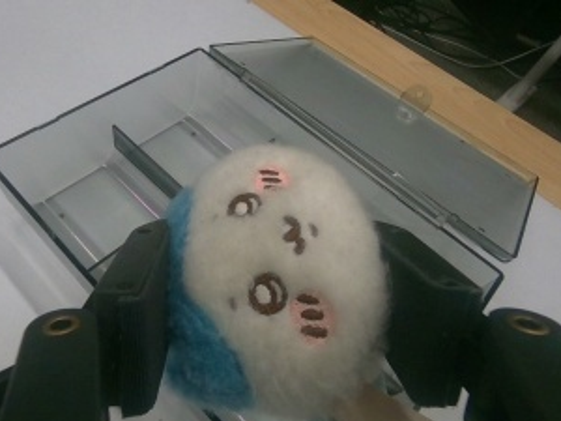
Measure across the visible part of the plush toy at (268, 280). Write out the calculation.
Physical size ~ 4.2 cm
Endpoints: (170, 280), (383, 282)
Apparent size = sqrt((383 - 170)**2 + (282 - 280)**2) = 213 px
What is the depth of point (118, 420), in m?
0.159
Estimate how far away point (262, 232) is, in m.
0.075
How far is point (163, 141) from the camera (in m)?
0.239
